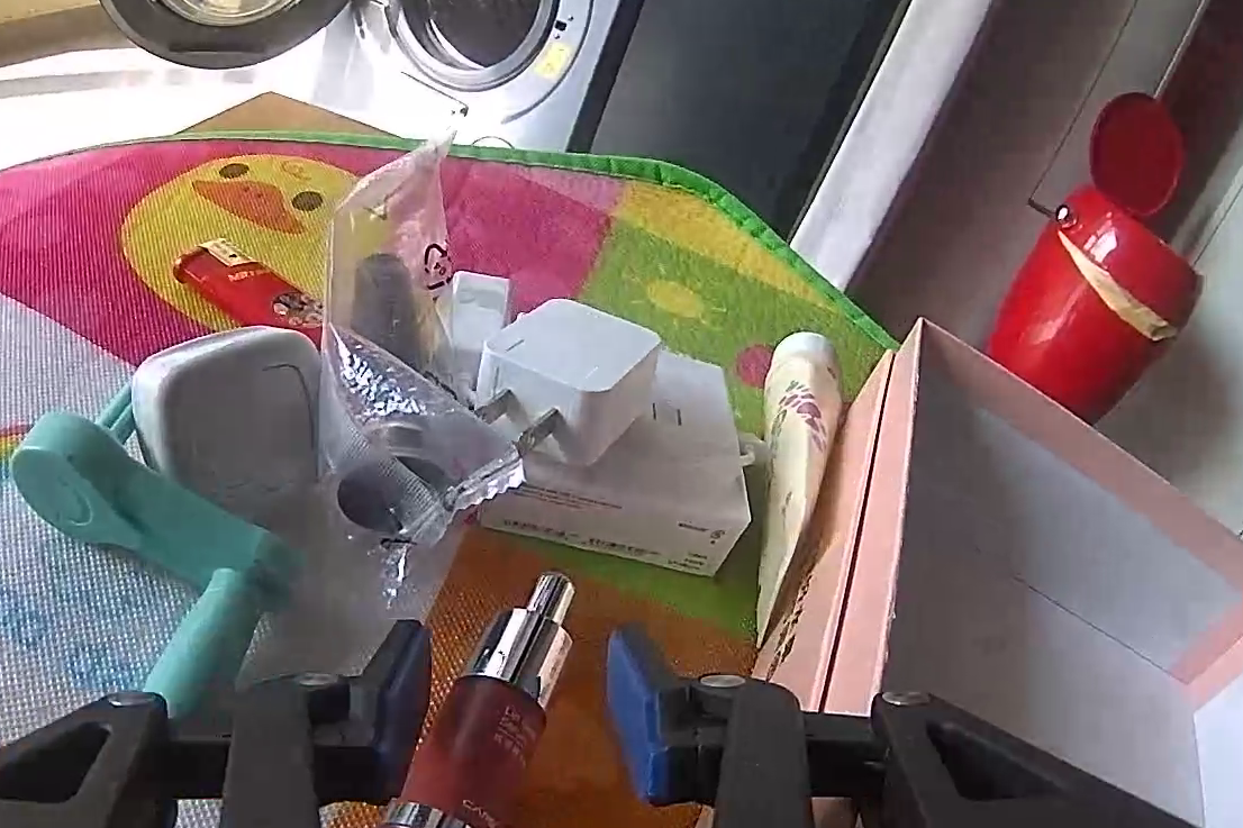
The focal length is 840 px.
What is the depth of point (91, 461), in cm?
16.0
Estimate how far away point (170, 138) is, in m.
0.326
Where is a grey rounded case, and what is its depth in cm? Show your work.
Pixel: (236, 417)
Edge pixels: (224, 508), (226, 332)
Apparent size = √((226 - 224)² + (508 - 332)²) = 176 px
Real size ≈ 4.0 cm
Depth = focal length × real size / apparent size = 840 × 4.0 / 176 = 19.1 cm
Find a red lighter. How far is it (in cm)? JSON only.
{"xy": [247, 282], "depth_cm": 24.6}
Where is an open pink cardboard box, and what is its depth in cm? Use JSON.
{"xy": [1068, 563], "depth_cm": 24.8}
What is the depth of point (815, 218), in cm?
110.5
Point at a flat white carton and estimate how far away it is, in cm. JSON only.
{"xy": [641, 484], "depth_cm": 21.3}
